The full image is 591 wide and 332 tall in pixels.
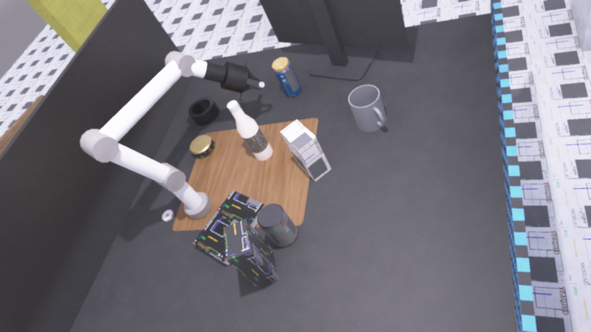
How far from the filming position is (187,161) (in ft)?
4.802

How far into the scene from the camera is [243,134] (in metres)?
1.236

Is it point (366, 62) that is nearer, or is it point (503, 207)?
point (503, 207)

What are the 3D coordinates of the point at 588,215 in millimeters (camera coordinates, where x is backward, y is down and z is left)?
(-1763, 209, -1242)

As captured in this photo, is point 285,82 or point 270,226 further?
point 285,82

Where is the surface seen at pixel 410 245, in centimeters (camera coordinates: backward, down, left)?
(-99.5, 19.0, -27.6)

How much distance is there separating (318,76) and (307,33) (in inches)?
6.00

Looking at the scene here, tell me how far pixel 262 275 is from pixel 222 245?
18.4 centimetres

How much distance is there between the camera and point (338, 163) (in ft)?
4.003

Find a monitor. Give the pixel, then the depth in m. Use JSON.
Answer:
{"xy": [340, 31], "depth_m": 1.367}

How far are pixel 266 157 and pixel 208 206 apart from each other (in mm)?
238

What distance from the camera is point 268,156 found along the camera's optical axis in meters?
1.326

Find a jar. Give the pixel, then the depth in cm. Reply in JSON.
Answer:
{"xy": [286, 77], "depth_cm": 139.5}

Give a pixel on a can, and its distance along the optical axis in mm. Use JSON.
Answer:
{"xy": [202, 146], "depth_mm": 1426}

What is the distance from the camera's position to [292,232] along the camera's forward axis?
1.092m

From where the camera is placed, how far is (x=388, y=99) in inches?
51.20

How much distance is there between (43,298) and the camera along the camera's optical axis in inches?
48.11

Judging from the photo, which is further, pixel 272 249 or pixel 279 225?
pixel 272 249

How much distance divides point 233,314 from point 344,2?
3.106 feet

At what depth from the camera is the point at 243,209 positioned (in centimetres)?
120.4
